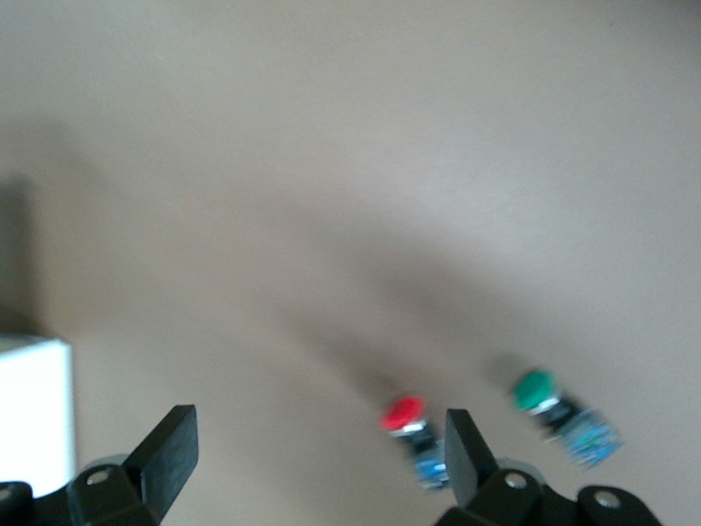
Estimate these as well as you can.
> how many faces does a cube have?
a cube has six faces.
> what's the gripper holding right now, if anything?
it isn't holding anything.
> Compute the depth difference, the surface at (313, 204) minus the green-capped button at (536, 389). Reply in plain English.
The extra depth of the surface at (313, 204) over the green-capped button at (536, 389) is 2.2 in.
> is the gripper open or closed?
the gripper is open, with its two black fingers spread well apart.
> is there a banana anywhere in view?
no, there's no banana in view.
